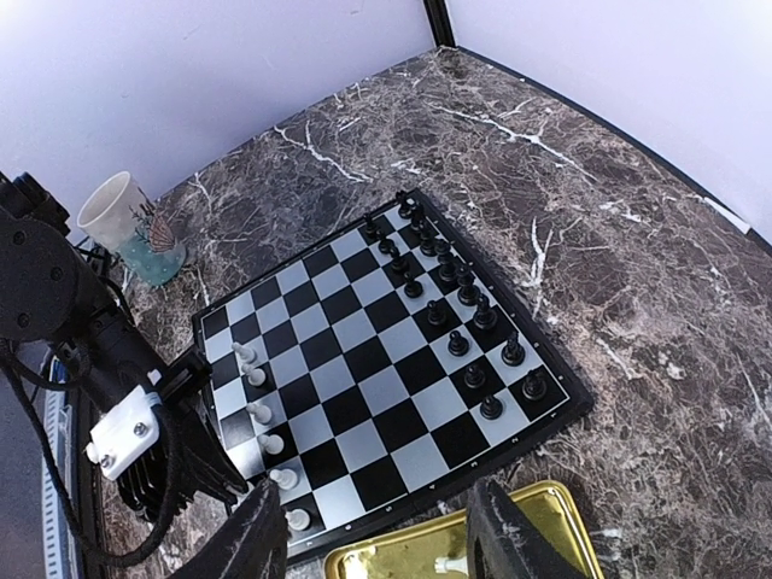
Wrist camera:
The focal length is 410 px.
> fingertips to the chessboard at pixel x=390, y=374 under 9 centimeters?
No.
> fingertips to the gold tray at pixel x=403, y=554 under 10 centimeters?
No.
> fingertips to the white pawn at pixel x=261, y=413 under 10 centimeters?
No.
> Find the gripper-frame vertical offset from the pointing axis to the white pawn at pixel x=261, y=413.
Down: 14.1 centimeters.
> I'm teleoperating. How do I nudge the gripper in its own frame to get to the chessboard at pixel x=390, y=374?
Right: 1.1 centimeters, then down: 10.5 centimeters, then forward: 19.2 centimeters.
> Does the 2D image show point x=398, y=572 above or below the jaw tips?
Below.
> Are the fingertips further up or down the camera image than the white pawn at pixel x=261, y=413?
Down.
